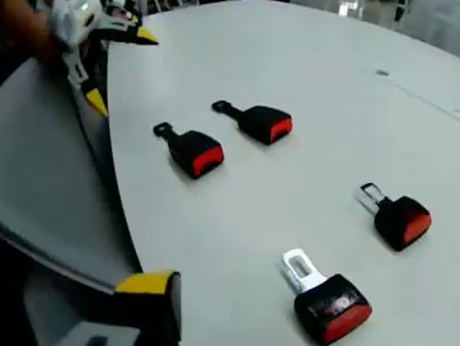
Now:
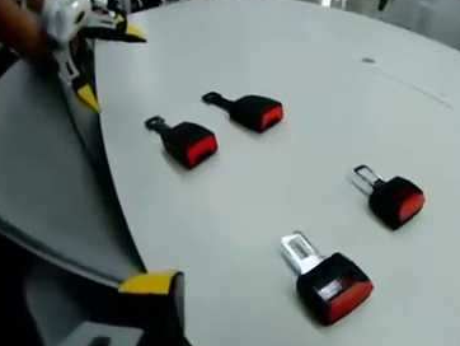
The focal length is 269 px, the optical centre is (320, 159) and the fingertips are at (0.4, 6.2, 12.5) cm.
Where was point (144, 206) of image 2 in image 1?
[149, 216]
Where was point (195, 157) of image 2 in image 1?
[200, 167]
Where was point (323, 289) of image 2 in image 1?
[320, 310]
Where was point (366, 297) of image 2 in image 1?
[364, 320]
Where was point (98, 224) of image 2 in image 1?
[101, 232]
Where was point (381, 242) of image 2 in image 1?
[385, 263]
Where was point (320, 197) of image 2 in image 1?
[325, 214]
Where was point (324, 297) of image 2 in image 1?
[321, 318]
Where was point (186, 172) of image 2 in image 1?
[191, 182]
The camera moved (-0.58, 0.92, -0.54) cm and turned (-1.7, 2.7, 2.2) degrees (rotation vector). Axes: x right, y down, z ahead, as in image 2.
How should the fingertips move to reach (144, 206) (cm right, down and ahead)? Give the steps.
In image 1: (149, 216)
Lens distortion: large, but it mostly cancels out here
Without the rotation = (149, 216) rotated by (1.7, -2.7, -2.2) degrees = (134, 216)
Shift in x = 134 − 144 = -10 px
Pixels from centre = 134 − 320 = -186 px
Depth = (focal length × move right − pixels from centre × move ahead) ÷ shift = (269 × (-0.58) − (-186) × (-0.54)) ÷ (-10) = (-156.02 − 100.44) ÷ (-10) = -256.46 ÷ (-10) = 25.6 cm
Right of the camera ≈ -20.1 cm
Down from the camera ≈ 5.3 cm
Offset = (right, down, depth) − fingertips = (-20.1, 5.3, 25.6) − (0.4, 6.2, 12.5) = (-20.5, -0.9, 13.1) cm
Between the fingers? no
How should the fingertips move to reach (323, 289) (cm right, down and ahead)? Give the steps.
In image 1: (320, 310)
Lens distortion: too large to triangulate
Depth by eye ≈ 18.9 cm
Right of the camera ≈ 0.2 cm
Down from the camera ≈ 9.9 cm
Offset = (right, down, depth) − fingertips = (0.2, 9.9, 18.9) − (0.4, 6.2, 12.5) = (-0.2, 3.7, 6.4) cm
Between the fingers? no
